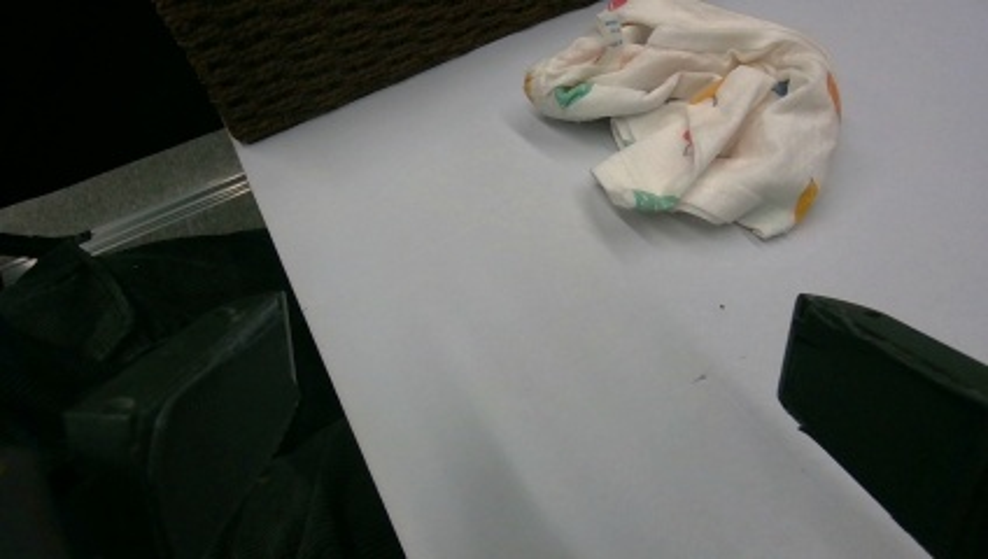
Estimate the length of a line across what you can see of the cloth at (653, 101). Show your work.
Physical size ~ 15.1 cm
Edges: (528, 74), (835, 142)
Size in the image = sqrt((835 - 528)**2 + (142 - 74)**2) = 314 px
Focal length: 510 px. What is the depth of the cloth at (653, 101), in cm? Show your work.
Depth = focal length * physical size / size in the image = 510 * 15.1 / 314 = 24.5 cm
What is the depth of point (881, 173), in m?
0.240
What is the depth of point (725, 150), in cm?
23.0
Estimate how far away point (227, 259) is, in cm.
30.7
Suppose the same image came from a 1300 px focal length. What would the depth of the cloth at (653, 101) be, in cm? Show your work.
Depth = focal length * physical size / size in the image = 1300 * 15.1 / 314 = 62.5 cm
